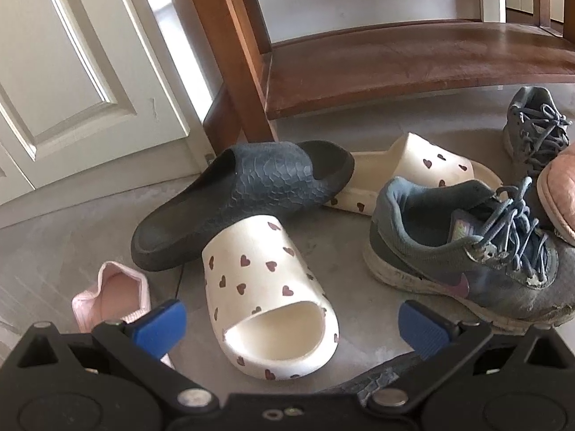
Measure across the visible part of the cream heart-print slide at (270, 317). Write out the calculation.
Real size: about 14.0 cm
Opposite edges: (224, 229), (302, 376)
Apparent size = sqrt((302 - 224)^2 + (376 - 229)^2) = 166 px
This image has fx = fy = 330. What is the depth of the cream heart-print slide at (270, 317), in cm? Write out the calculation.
Depth = focal length * real size / apparent size = 330 * 14.0 / 166 = 27.8 cm
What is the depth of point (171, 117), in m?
0.41
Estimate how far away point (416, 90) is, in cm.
37.2
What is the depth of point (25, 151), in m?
0.43
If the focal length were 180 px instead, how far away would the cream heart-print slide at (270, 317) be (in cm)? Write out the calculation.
Depth = focal length * real size / apparent size = 180 * 14.0 / 166 = 15.2 cm
